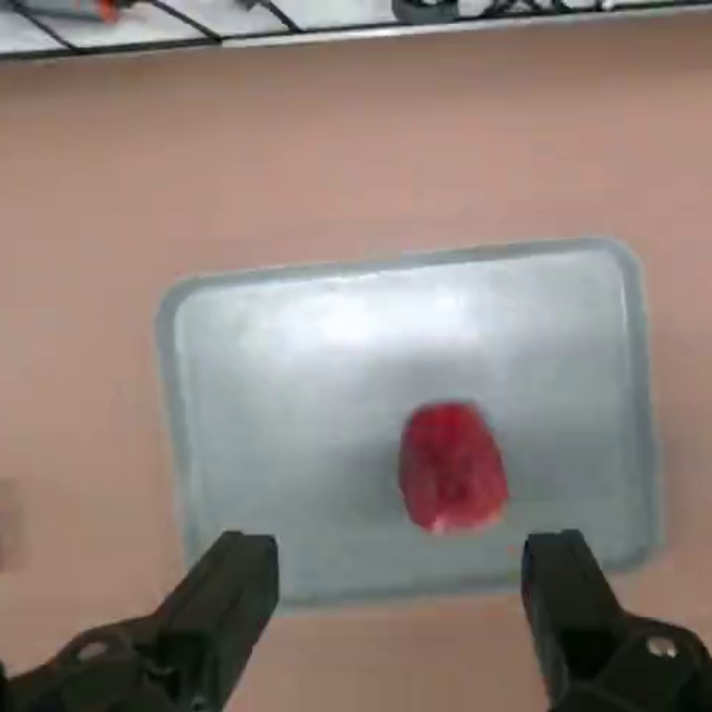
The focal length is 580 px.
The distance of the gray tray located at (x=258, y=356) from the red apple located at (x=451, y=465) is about 0.164 meters.
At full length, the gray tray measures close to 0.352 meters.
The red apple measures 0.068 meters across.
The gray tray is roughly 0.248 meters across.
